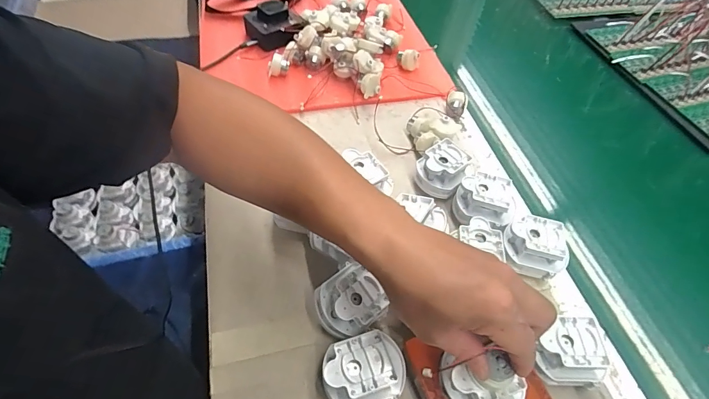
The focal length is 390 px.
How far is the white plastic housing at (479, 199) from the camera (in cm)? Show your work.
Endpoints: (451, 203), (515, 203)
True span ~ 7.3 cm
Apparent span = 515 - 451 = 64 px
Distance = focal length * true span / apparent span = 390 * 7.3 / 64 = 44.5 cm
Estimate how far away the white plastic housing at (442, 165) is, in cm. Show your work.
Endpoints: (459, 147), (422, 191)
True span ~ 7.0 cm
Apparent span = sqrt((459 - 422)**2 + (191 - 147)**2) = 57 px
Distance = focal length * true span / apparent span = 390 * 7.0 / 57 = 47.9 cm
